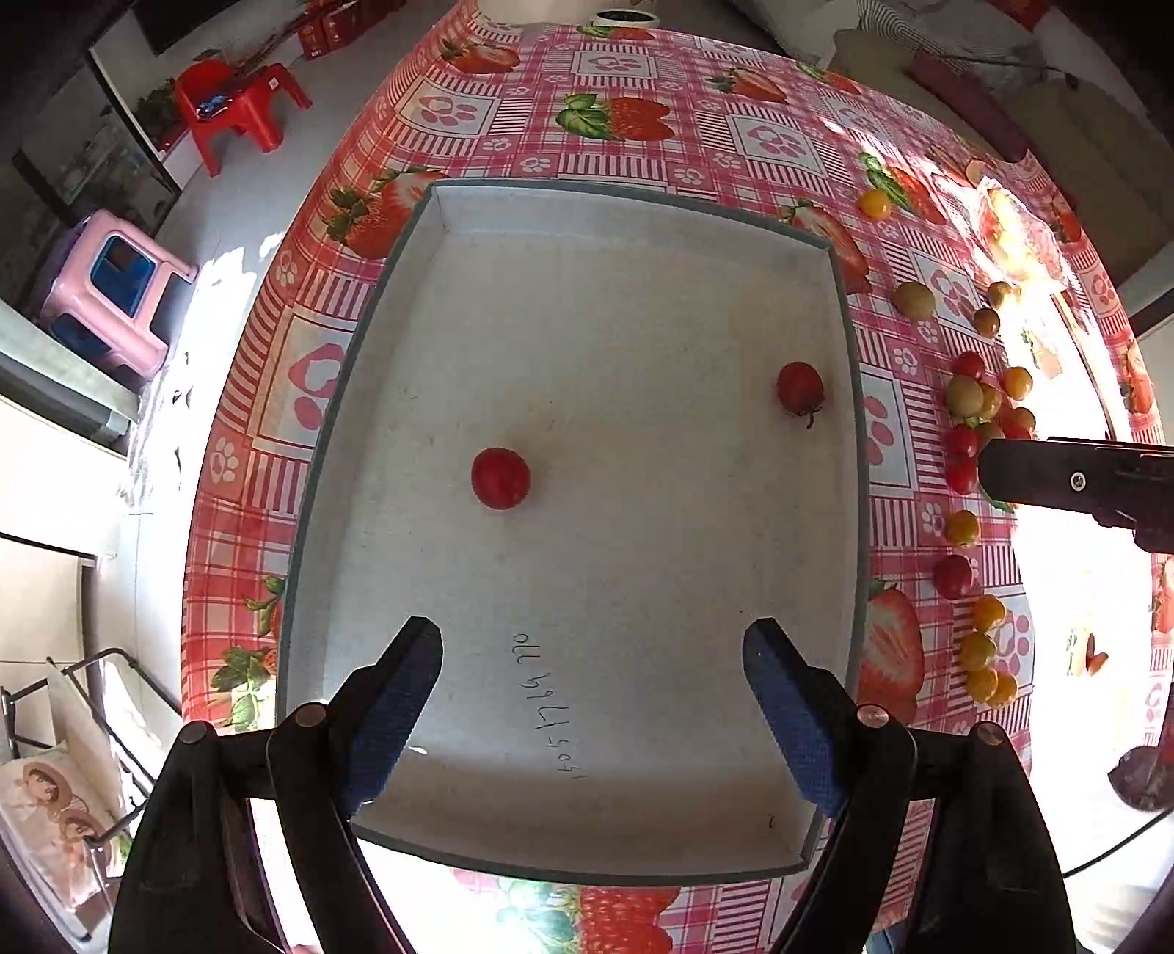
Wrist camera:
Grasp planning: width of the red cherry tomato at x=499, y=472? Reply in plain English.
Looks like 2.2cm.
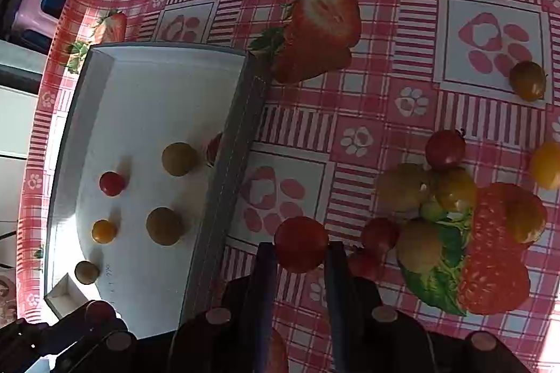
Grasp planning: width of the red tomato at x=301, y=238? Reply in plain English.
Looks like 2.0cm.
